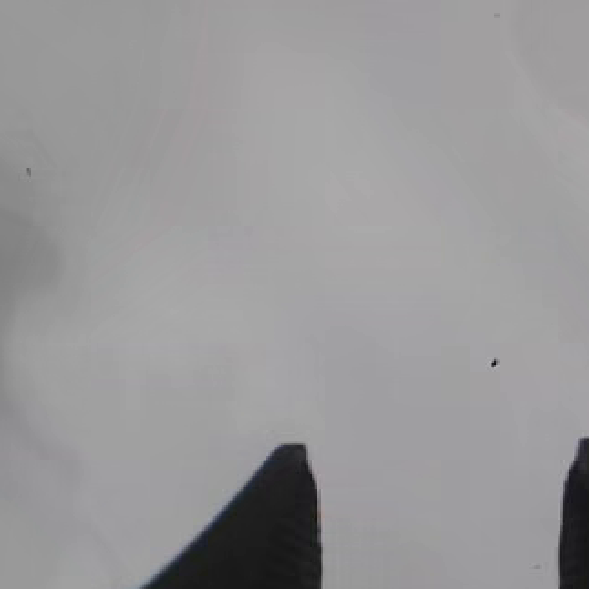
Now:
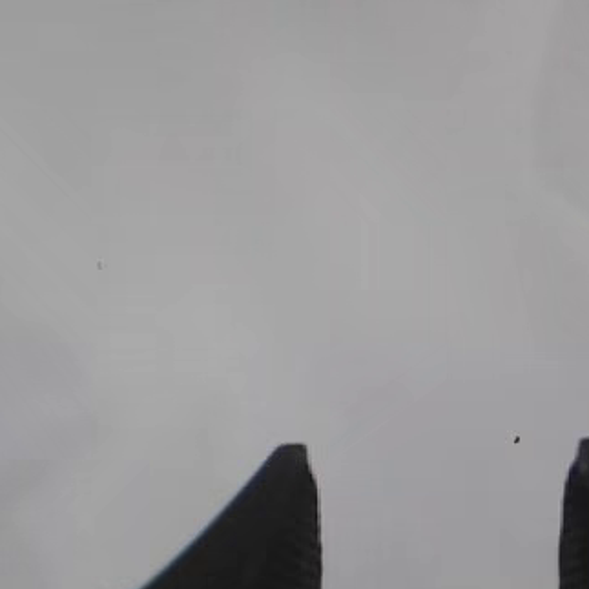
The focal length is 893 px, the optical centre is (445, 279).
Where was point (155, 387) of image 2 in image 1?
[98, 308]
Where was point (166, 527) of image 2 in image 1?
[116, 460]
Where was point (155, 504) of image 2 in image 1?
[103, 434]
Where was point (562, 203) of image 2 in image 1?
[548, 102]
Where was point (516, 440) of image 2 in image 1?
[497, 364]
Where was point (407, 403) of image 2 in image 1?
[377, 325]
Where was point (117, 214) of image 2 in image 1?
[47, 114]
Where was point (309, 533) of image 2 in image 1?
on the gripper
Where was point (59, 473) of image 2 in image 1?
out of view
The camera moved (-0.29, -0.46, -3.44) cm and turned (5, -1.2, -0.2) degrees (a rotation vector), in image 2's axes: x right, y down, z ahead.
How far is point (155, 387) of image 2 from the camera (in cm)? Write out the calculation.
Same point in image 1: (98, 308)
Lens distortion: small
With the camera's turn undone = (98, 308) rotated by (-5, 1.2, 0.2) degrees = (117, 385)
Parallax in x = 117 - 155 = -38 px
Pixels from centre = 117 - 445 = -328 px
Depth = (focal length * move right - pixels from centre * move ahead) / parallax = (893 * (-0.29) - (-328) * (-3.44)) / (-38) = (-258.97 - 1128.32) / (-38) = -1387.29 / (-38) = 36.5 cm
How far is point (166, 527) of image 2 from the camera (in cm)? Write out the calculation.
Same point in image 1: (116, 460)
Lens distortion: small
With the camera's turn undone = (116, 460) rotated by (-5, 1.2, 0.2) degrees = (129, 540)
Parallax in x = 129 - 166 = -37 px
Pixels from centre = 129 - 445 = -316 px
Depth = (focal length * move right - pixels from centre * move ahead) / parallax = (893 * (-0.29) - (-316) * (-3.44)) / (-37) = (-258.97 - 1087.04) / (-37) = -1346.01 / (-37) = 36.4 cm
